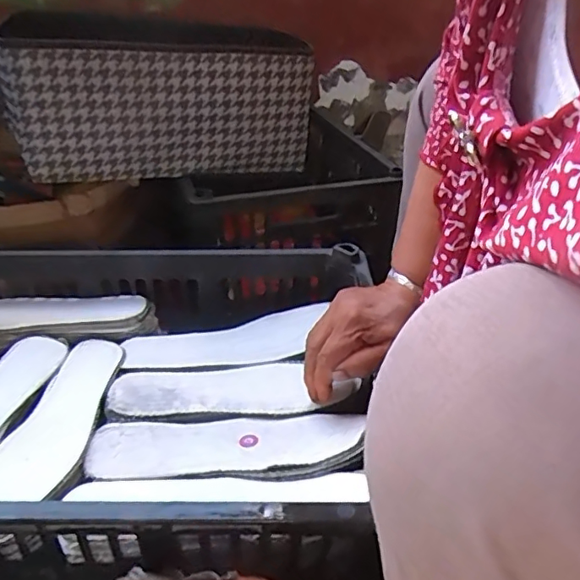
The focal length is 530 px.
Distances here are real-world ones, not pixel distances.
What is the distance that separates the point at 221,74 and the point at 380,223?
1.088 ft

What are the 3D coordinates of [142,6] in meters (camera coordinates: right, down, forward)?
(-0.277, -0.532, 1.001)

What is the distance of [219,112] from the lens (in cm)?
75.4

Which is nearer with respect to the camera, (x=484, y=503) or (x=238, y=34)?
(x=484, y=503)

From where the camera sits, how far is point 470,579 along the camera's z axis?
5.44 inches

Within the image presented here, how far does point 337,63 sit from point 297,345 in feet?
3.052

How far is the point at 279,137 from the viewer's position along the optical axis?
81.1 cm

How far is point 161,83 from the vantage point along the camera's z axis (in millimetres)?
706

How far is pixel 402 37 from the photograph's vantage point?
4.342ft

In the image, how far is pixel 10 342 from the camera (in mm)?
563

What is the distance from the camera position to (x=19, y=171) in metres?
1.043

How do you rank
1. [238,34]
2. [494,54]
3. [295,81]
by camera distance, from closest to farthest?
[494,54]
[295,81]
[238,34]

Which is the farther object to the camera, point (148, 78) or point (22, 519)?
point (148, 78)

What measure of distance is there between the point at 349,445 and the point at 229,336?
0.213 metres

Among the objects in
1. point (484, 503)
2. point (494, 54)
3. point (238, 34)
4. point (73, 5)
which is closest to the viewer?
point (484, 503)

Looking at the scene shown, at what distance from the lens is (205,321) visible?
0.636 meters

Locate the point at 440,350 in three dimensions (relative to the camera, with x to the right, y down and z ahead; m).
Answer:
(0.045, 0.018, 0.160)

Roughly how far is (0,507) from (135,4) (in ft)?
3.150

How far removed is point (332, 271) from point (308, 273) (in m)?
0.029

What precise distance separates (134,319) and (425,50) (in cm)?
113.3

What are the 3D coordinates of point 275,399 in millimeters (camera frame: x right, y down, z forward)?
(-13, 99, 482)

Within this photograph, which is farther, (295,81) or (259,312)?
(295,81)

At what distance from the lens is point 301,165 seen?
866 mm
